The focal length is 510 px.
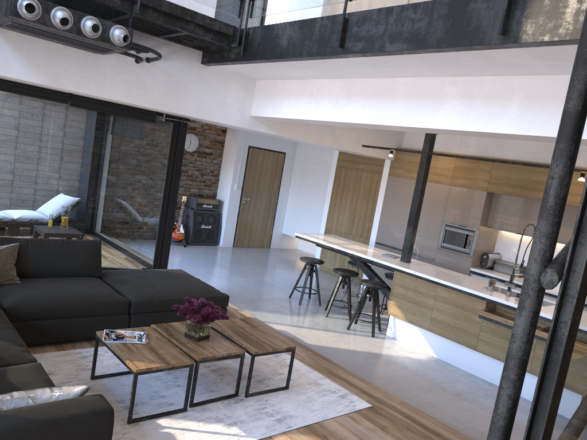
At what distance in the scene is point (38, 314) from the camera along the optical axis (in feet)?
12.6

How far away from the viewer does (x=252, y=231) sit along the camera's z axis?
427 inches

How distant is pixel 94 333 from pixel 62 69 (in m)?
2.61

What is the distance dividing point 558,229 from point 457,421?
424 centimetres

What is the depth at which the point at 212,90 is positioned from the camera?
6.05 meters

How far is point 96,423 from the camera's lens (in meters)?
2.09

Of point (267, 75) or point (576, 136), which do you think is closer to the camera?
point (576, 136)

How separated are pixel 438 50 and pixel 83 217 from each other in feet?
15.0

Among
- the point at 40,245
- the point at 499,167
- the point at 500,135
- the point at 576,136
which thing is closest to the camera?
the point at 576,136

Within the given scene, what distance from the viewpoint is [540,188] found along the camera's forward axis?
6.70m

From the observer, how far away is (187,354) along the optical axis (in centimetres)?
343

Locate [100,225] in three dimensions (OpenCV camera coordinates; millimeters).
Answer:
(-2397, -29, 6297)

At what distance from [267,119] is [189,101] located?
3.71ft

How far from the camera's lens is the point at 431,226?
7.92 meters

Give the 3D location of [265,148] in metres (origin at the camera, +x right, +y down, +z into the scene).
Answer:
(-0.58, -1.67, 10.64)

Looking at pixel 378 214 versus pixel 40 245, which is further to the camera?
pixel 378 214

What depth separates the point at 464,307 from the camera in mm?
5539

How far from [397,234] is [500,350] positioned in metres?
3.40

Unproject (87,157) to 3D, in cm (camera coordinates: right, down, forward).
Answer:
(-247, -85, 610)

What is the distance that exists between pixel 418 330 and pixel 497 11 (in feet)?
12.6

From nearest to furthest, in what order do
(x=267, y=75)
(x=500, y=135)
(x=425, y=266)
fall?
(x=500, y=135), (x=267, y=75), (x=425, y=266)

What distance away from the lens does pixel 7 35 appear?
4592mm
